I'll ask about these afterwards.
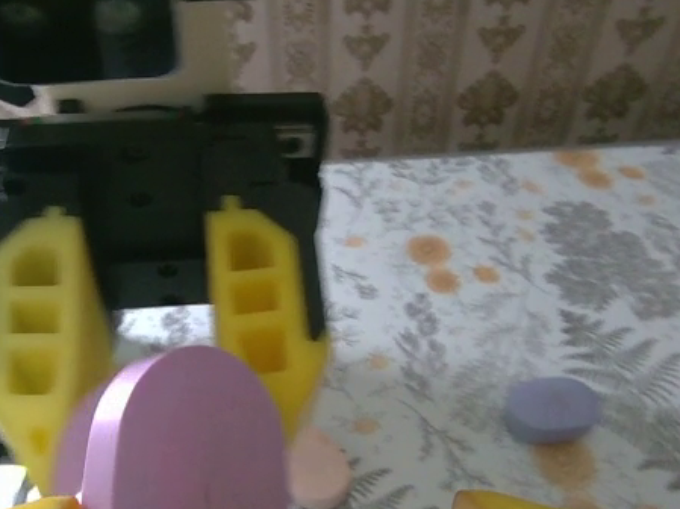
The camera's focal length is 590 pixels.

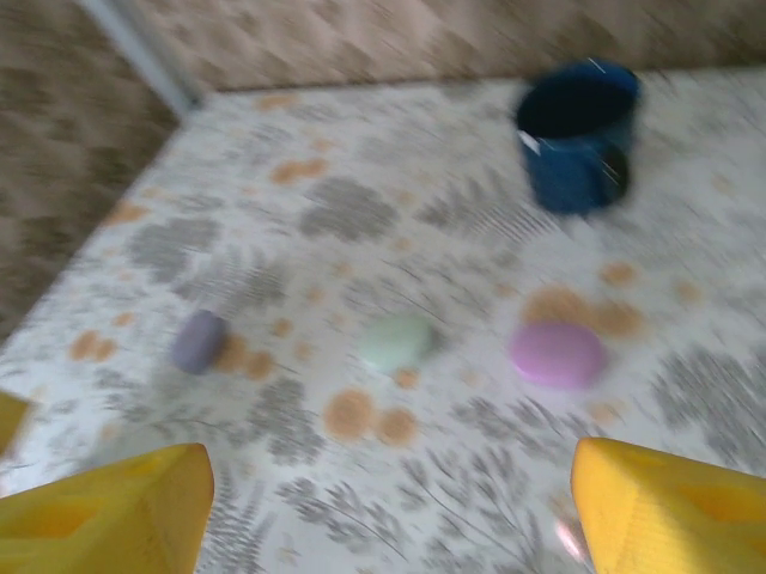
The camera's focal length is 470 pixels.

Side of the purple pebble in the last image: left.
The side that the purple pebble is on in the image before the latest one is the right.
